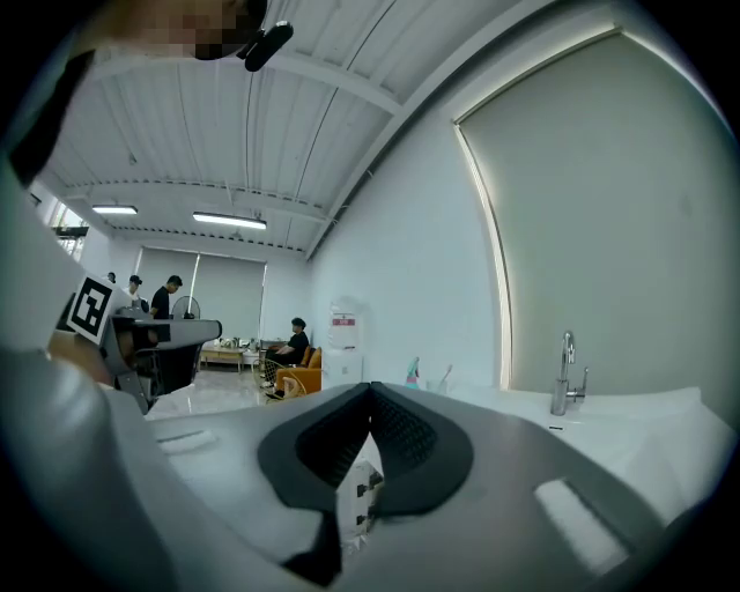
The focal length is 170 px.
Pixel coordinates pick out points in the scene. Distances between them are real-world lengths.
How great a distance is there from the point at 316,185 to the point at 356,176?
27.87 inches

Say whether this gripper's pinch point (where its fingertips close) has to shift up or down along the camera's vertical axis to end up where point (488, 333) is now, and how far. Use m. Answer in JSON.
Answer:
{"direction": "down", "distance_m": 0.109}

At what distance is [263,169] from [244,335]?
138.41 inches

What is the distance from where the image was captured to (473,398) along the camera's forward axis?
59.0cm

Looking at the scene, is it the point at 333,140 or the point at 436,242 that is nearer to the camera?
the point at 436,242

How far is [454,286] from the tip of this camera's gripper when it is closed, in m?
0.834

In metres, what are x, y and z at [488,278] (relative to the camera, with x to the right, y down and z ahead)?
(0.515, -0.074, 0.669)

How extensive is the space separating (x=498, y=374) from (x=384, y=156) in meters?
2.116

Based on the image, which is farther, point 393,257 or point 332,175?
point 332,175

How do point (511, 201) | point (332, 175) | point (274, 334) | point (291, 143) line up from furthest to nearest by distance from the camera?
point (274, 334)
point (332, 175)
point (291, 143)
point (511, 201)

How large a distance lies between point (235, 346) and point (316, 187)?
12.239ft

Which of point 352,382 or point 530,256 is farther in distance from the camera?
point 352,382

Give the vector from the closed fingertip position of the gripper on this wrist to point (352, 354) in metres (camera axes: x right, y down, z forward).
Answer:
(-0.145, 0.459, 1.346)

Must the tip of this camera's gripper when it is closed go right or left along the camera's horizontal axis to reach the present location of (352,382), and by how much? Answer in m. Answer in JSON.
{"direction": "left", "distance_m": 0.144}

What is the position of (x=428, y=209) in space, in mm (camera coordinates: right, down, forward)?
(373, -543, 1014)

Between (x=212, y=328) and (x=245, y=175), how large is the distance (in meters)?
2.693

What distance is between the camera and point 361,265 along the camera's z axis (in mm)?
1756

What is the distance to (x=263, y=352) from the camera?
11.262 ft

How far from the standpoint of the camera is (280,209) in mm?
2320

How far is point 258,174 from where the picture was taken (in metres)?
1.783

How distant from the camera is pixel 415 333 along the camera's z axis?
39.88 inches

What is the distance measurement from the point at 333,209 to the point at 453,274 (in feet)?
7.060

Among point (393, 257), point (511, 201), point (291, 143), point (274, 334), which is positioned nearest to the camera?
point (511, 201)

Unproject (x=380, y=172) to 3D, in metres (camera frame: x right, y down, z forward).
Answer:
(0.118, -1.286, 1.612)

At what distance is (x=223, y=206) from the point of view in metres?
1.959

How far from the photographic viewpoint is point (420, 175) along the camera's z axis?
109.8cm

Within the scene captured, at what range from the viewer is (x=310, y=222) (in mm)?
3048
